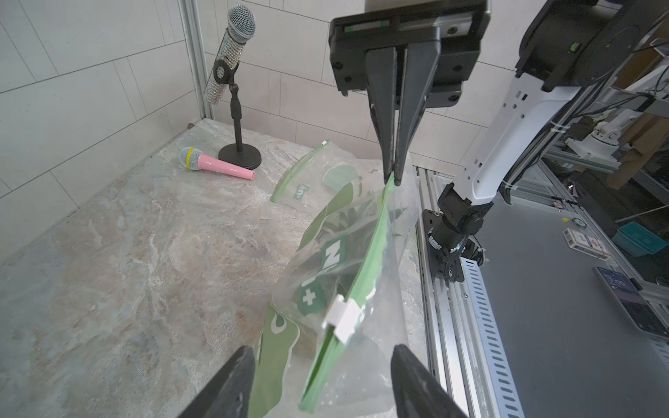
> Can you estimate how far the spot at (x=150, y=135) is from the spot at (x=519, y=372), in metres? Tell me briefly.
The vector from the spot at (x=519, y=372) to the spot at (x=150, y=135) has a length of 0.922m.
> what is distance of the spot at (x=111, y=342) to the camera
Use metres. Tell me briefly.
In this image, the depth of the spot at (x=111, y=342) is roughly 0.326m.
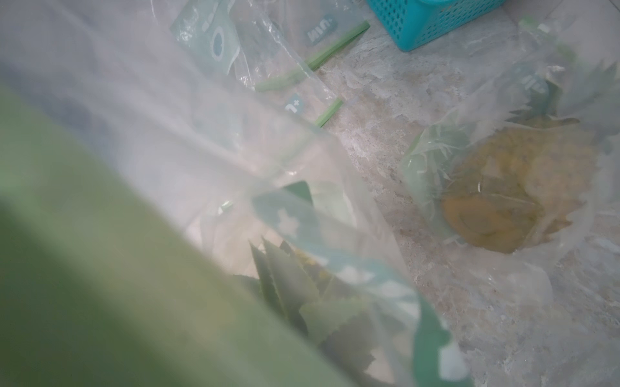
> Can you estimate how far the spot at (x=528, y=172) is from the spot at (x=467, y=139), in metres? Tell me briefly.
The vector from the spot at (x=467, y=139) to the spot at (x=528, y=172) has a length of 0.058m.
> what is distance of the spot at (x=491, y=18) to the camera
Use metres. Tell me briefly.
In this image, the depth of the spot at (x=491, y=18) is roughly 0.378m.
